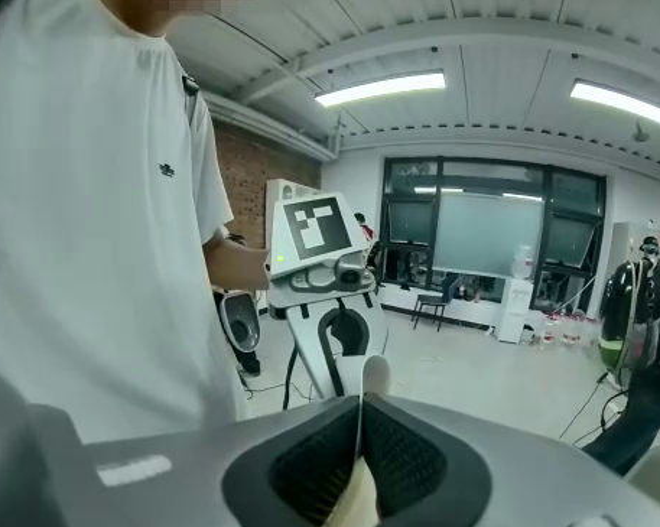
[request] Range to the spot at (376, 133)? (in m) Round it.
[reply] Roughly 3.21 meters
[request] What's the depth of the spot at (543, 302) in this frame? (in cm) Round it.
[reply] Roughly 233 centimeters
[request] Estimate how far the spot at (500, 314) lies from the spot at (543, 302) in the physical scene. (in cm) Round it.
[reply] Roughly 92 centimeters
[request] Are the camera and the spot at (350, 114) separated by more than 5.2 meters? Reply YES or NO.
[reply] NO
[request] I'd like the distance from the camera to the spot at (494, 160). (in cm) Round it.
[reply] Roughly 260 centimeters
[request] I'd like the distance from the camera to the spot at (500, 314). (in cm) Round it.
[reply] Roughly 233 centimeters
